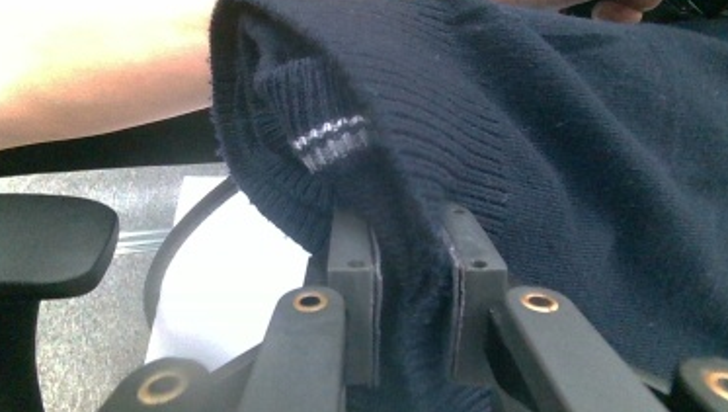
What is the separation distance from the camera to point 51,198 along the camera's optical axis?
0.315 metres

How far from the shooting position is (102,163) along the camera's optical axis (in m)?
1.303

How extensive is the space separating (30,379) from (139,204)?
3.725 feet

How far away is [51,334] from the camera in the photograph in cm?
99.9

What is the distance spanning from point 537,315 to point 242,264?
0.978 feet

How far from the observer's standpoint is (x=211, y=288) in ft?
1.032

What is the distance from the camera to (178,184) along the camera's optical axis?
1.491 meters

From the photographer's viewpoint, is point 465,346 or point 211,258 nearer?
point 465,346

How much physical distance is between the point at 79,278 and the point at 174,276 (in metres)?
0.063

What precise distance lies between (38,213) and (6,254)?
0.040 metres

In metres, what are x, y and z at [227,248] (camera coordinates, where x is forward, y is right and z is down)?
(0.348, -0.112, 0.035)

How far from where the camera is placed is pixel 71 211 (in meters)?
0.310

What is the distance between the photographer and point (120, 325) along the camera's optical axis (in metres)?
1.045

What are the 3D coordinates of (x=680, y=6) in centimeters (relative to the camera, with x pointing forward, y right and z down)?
(21.8, 16.3, -10.2)

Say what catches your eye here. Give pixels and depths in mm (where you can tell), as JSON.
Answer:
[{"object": "sweater", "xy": [572, 141]}, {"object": "black chair armrest", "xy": [26, 239], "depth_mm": 280}, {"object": "striped cuff", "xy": [324, 137]}]

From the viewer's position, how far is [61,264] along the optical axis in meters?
0.274

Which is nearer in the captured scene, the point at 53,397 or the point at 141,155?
the point at 53,397

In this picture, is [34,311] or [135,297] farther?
[135,297]
